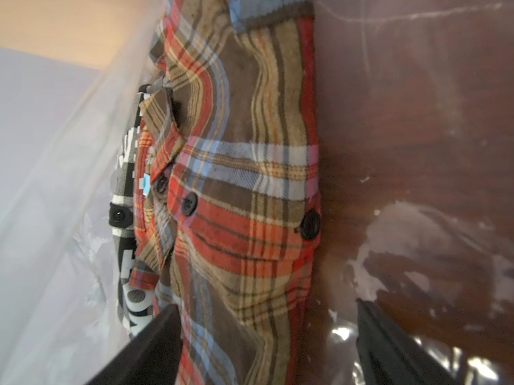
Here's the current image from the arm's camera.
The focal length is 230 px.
claw tip to the plaid shirt at (242,192) distance ... 49 mm.
